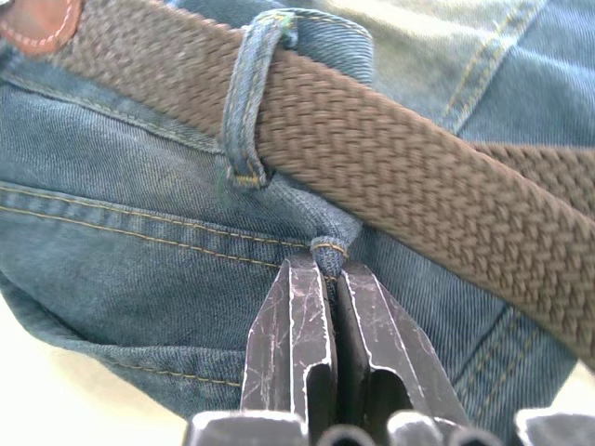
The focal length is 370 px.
Prompt: Find the depth of the surface at (16, 352). Answer in millimeters. Tell me briefly.
Response: The camera is 121 mm from the surface at (16, 352).

Prompt: Taking 210 mm as the threshold, is the surface at (94, 120) beyond it from the camera? True or false?
Response: False

Prompt: Give the depth of the surface at (540, 271) relative to the camera. Answer in millimeters. Tell me briefly.
Response: 91 mm.

Prompt: Estimate the distance between the camera and the surface at (443, 217). Answer in millimeters. Tell me briefly.
Response: Roughly 96 mm from the viewpoint.

